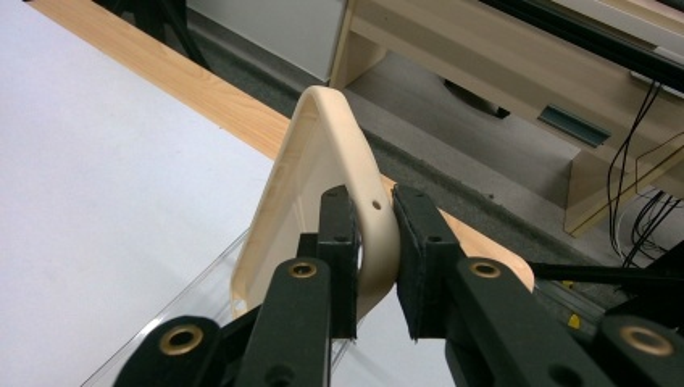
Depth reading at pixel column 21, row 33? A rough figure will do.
44 cm
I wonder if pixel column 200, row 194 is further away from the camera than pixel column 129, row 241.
yes
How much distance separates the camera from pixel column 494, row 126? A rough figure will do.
182 cm
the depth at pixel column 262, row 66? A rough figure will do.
168 cm
